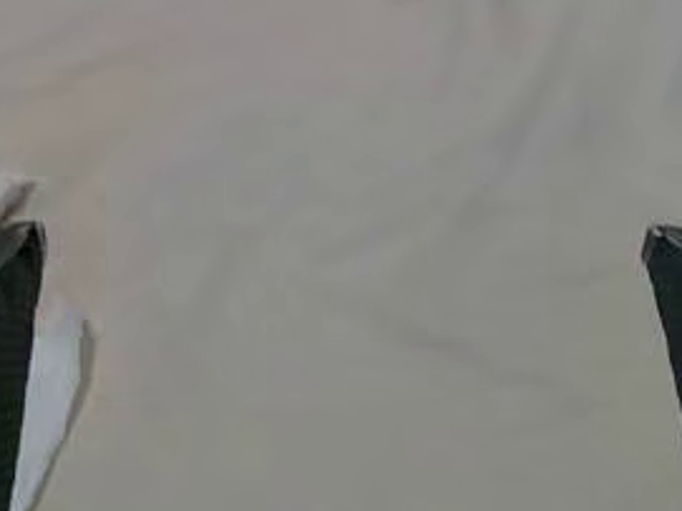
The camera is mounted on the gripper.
[request] How far is the point at column 187, row 424 from me, looking through this camera? A rough figure will do.
[reply] Around 27 centimeters
[request] Depth reading at the point at column 247, row 13? A rough figure will do.
[reply] Around 43 centimeters
[request] the depth at the point at column 31, row 230? A rough figure will do.
[reply] Around 11 centimeters
[request] What's the distance from my viewpoint to the point at column 94, row 290? A rough figure will do.
[reply] Around 33 centimeters
[request] how far between the point at column 247, row 13 and the point at column 184, row 280
A rough figure will do.
[reply] Around 16 centimeters
[request] the depth at the point at column 441, row 119? A rough figure will do.
[reply] Around 34 centimeters
